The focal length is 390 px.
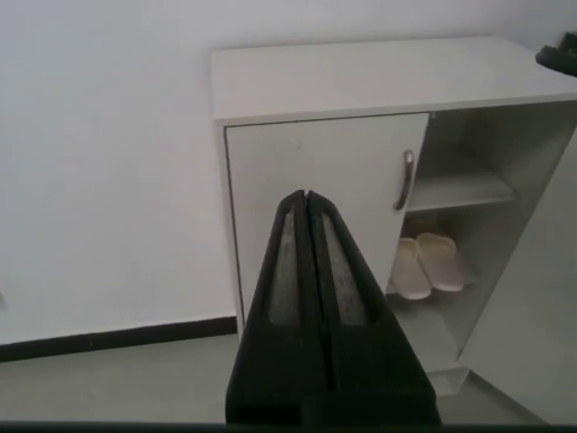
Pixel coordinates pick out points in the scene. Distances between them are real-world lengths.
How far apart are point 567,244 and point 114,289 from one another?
94.2cm

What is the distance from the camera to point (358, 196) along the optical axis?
53.9 centimetres

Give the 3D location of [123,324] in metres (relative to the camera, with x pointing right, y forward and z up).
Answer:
(-0.443, 1.038, -0.288)

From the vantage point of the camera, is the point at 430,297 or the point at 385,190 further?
the point at 430,297

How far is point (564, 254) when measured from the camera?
0.663m

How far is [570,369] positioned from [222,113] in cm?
78.3

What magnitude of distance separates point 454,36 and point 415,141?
0.362 m

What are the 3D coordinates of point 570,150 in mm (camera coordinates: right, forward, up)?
(412, 590, 96)

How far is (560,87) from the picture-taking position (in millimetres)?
513

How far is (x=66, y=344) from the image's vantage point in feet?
3.396

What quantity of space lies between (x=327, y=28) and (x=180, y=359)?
0.889 m

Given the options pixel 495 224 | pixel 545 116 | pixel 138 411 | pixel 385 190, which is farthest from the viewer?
pixel 138 411

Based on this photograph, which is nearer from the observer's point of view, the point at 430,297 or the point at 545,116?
the point at 545,116

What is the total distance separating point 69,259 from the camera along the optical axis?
872 millimetres

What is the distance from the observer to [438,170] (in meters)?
0.773

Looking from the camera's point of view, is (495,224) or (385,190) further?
(495,224)

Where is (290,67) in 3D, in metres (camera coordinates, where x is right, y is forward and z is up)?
(0.002, 0.576, 0.216)

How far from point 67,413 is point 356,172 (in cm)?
94.3

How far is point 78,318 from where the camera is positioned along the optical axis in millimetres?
995

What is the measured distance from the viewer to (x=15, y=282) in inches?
34.75

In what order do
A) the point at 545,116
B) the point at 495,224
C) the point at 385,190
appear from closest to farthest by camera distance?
the point at 385,190, the point at 545,116, the point at 495,224

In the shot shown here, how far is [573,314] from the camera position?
0.695m

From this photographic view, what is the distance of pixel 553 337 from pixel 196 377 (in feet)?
2.684
